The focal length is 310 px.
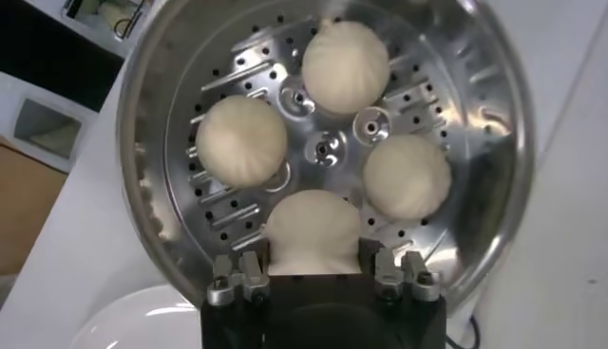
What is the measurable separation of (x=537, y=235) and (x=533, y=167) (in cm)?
30.9

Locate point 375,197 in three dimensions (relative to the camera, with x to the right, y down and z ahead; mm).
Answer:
(60, 15, 269)

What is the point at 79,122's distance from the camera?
0.924 metres

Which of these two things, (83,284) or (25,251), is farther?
(25,251)

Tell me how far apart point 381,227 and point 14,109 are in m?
1.111

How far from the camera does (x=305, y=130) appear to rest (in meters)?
0.290

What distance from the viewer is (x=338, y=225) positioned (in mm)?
223

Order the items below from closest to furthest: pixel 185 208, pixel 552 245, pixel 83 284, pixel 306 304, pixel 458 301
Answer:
pixel 306 304
pixel 458 301
pixel 185 208
pixel 83 284
pixel 552 245

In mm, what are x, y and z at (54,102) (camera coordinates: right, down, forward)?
(-725, -223, 893)

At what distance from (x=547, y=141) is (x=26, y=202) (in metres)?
1.507

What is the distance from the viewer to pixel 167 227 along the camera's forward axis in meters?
0.241

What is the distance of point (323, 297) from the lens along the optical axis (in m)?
0.150

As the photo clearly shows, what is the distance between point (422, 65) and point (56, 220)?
1.584ft

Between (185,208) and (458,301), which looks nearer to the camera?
(458,301)

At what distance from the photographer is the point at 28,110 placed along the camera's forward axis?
2.961 feet

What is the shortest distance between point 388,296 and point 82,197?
1.407 ft

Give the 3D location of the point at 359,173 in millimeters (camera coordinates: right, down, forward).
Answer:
(50, -7, 293)

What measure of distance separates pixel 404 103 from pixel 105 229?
403mm

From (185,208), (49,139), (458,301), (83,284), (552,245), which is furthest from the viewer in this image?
(49,139)

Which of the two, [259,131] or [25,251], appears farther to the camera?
[25,251]

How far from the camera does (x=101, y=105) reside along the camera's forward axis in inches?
34.60

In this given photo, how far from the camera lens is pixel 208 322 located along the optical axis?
0.135 metres

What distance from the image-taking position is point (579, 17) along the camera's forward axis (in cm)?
47.2
